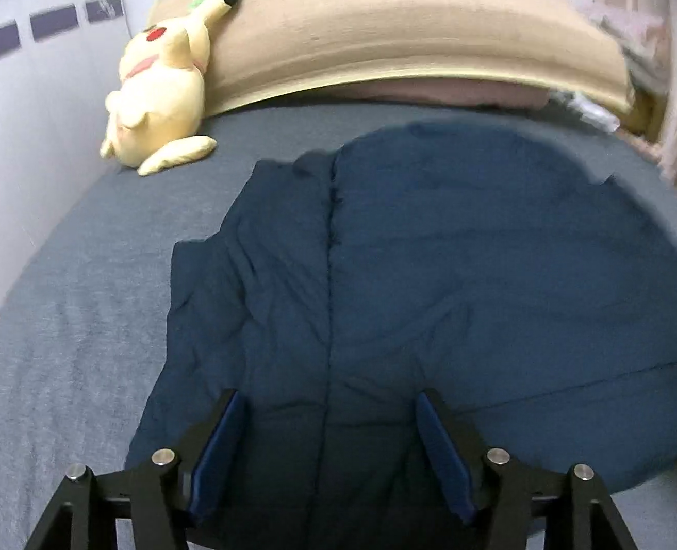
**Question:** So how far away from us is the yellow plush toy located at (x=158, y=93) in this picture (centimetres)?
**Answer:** Roughly 38.8 centimetres

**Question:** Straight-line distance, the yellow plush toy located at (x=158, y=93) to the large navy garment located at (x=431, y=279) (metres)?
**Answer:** Roughly 0.504 metres

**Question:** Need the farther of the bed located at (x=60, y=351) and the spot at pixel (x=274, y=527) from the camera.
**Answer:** The bed located at (x=60, y=351)

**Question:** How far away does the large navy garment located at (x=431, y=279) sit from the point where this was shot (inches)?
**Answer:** Roughly 6.5 inches

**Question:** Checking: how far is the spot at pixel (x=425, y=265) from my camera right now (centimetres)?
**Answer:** Roughly 17.4 centimetres

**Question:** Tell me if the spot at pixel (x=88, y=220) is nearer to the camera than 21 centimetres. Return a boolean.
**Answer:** False

